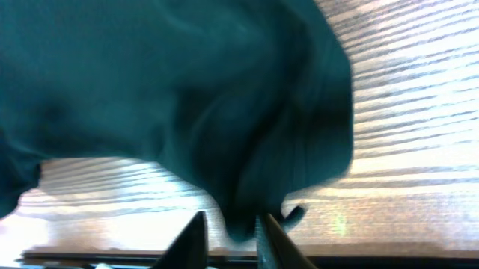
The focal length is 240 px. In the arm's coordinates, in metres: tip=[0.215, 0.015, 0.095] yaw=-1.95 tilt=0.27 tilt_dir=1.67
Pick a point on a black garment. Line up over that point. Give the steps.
Black garment: pixel (198, 85)
Going straight down, the gripper lands at: (271, 109)
Offset right in the image ~ -0.057 m
Offset up in the image ~ 0.014 m
Image right, in the arm's axes = (cos(yaw), sin(yaw)) = (cos(-1.95), sin(-1.95)) = (-0.370, -0.929)
Image up, in the arm's axes = (-sin(yaw), cos(yaw)) = (0.929, -0.370)
Move = offset right * image right + offset up * image up = -0.057 * (-0.370, -0.929) + 0.014 * (0.929, -0.370) = (0.034, 0.048) m
New position = tip + move = (0.215, 0.015) + (0.034, 0.048) = (0.249, 0.063) m
Distance to move = sqrt(0.034**2 + 0.048**2) = 0.059 m
Lined up before the move (within 0.02 m)? 0.059 >= 0.02, so no
